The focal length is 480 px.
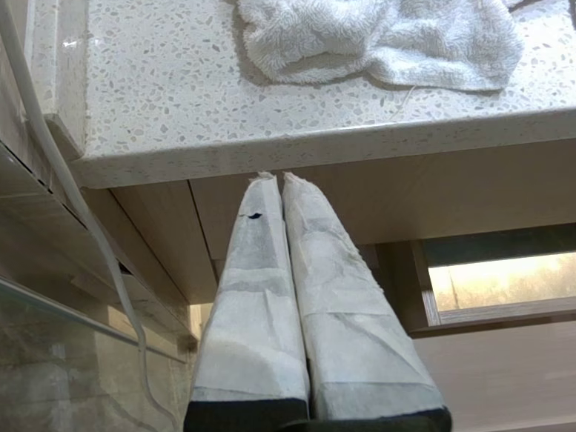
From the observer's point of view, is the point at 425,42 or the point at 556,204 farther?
the point at 556,204

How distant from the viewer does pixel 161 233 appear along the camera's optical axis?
1.457 ft

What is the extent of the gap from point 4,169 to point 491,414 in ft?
2.634

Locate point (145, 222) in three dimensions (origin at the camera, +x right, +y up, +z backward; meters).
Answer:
(-0.129, -0.007, -0.410)

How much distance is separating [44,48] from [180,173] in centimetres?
9.3

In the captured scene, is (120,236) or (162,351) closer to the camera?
(120,236)

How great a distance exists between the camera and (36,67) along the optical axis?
0.673ft

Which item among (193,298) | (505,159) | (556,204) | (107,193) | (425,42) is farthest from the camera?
(193,298)

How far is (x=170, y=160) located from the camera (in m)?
0.250

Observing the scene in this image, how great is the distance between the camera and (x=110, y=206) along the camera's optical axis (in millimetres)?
331

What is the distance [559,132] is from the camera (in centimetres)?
29.9

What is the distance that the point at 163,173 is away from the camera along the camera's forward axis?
0.861 feet

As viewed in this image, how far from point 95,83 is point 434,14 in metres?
0.189

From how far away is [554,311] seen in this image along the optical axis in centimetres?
72.5

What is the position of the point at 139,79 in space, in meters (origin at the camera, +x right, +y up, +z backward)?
(-0.083, 0.075, -0.253)

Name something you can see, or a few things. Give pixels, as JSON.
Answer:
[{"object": "thin white cable", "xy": [59, 164]}]

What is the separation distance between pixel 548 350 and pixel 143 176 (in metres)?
0.785

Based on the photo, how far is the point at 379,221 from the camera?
521mm
